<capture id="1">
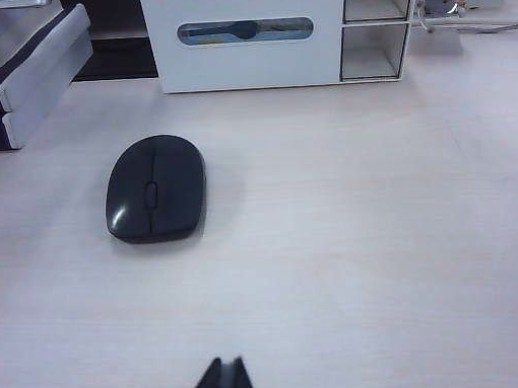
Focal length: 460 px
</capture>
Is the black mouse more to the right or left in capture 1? Left
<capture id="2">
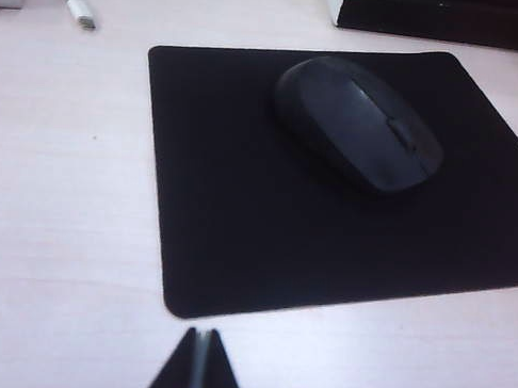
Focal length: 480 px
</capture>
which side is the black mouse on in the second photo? Right
